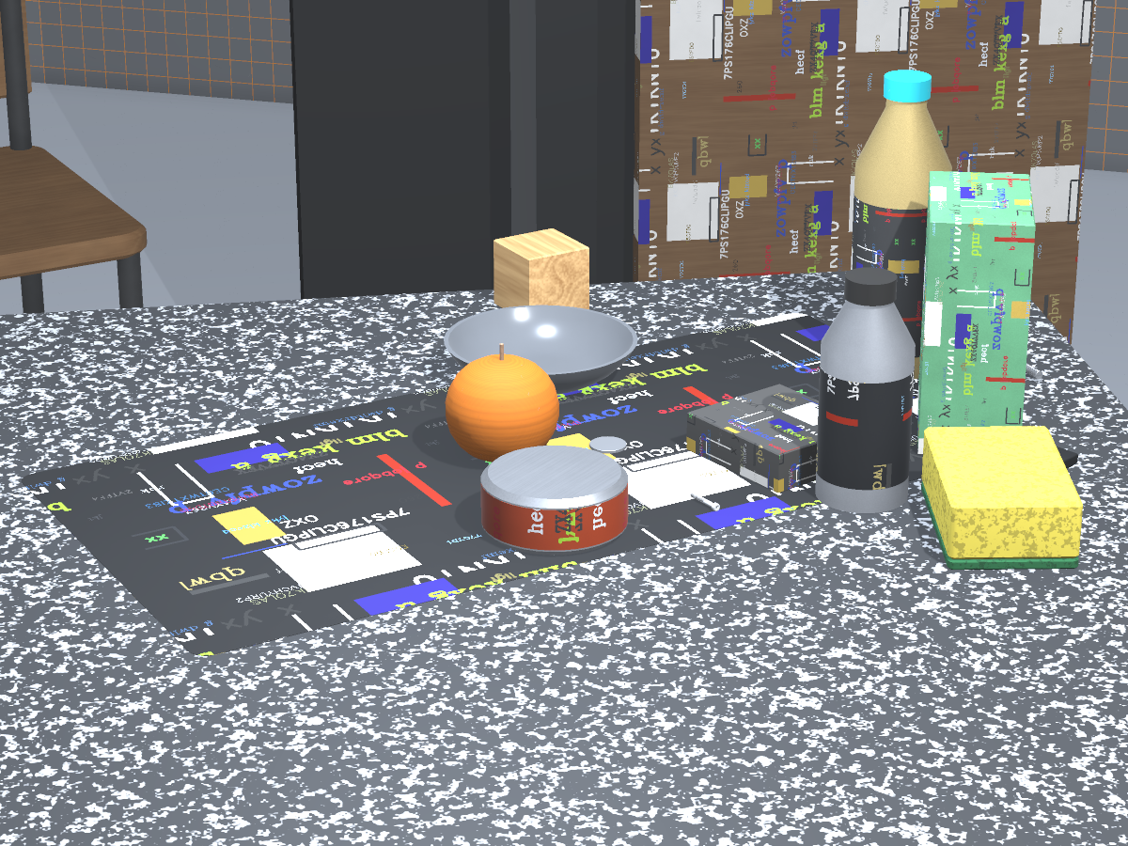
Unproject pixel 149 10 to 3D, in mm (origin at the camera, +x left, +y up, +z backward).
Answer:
(803, 799, -5518)

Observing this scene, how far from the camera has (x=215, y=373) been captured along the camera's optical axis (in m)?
1.872

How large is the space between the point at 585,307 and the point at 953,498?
453mm

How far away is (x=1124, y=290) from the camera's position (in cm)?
453.2

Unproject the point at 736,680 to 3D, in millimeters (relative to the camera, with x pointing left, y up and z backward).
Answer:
(-89, -133, -1475)

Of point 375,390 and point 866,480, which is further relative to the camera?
point 375,390

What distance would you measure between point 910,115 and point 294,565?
1.664 feet

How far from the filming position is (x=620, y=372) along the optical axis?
187.2cm

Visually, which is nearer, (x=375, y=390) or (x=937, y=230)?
(x=937, y=230)

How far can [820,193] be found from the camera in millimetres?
3494

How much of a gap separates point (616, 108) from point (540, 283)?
1.597 metres

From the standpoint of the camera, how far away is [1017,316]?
1.704 meters

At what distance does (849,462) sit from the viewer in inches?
65.20

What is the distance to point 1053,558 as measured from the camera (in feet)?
5.236

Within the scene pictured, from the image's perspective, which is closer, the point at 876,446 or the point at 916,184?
the point at 876,446

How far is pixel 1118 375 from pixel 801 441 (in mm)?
2587

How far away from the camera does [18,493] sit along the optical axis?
1695mm
